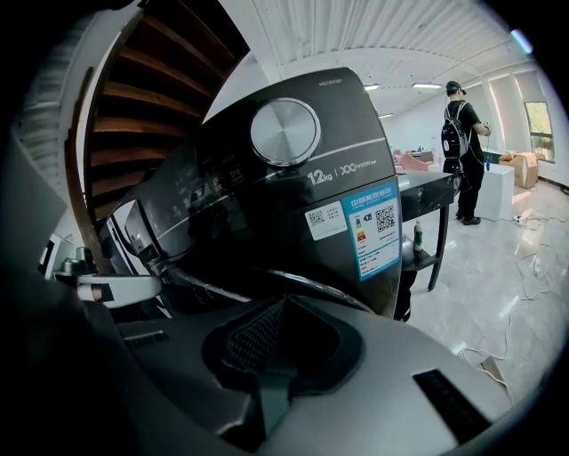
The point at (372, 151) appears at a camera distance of 11.2 centimeters.
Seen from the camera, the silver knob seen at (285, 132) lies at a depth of 10.1 centimeters.
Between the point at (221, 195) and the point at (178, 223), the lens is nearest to the point at (221, 195).
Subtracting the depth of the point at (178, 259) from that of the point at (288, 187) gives -6.2 centimeters.
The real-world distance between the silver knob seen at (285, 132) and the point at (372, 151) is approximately 8.9 centimeters.
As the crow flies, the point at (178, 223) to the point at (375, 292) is 31.3 centimeters.
